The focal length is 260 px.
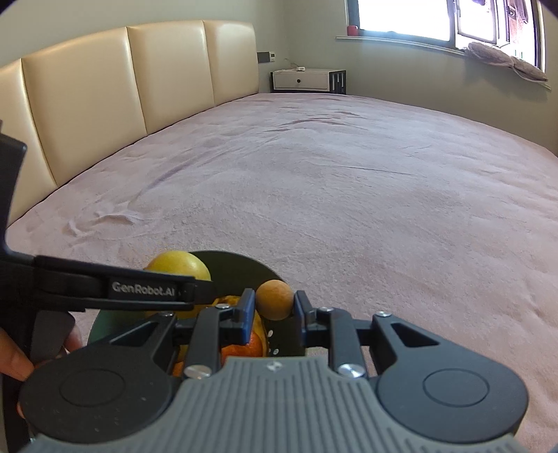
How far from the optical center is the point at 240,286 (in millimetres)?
262

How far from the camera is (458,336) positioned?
0.224 metres

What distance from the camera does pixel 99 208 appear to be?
52.6 cm

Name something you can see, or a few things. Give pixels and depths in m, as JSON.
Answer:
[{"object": "cream headboard", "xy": [122, 87], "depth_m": 0.801}, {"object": "small tan fruit", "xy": [274, 300], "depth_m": 0.136}, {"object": "pear", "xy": [178, 267], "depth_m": 0.192}, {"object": "white cabinet", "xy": [303, 80], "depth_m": 1.686}]

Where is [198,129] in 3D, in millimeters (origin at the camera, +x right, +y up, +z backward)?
(-306, 421, -952)

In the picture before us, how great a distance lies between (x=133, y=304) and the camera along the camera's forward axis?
10.6cm

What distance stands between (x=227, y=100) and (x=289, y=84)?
2.099 ft

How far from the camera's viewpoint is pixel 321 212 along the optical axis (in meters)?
0.436

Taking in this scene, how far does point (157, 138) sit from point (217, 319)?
1.049m

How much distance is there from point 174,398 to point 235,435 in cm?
1.8

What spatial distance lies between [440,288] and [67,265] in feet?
1.185

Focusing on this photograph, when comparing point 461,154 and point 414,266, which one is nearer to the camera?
point 414,266

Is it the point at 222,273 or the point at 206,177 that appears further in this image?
the point at 206,177

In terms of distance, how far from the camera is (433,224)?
1.248 ft

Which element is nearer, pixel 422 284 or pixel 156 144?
pixel 422 284

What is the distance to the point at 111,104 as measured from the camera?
788mm

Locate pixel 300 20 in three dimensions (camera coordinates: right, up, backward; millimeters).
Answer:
(214, 1857, -1698)

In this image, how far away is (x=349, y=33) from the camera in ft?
5.271
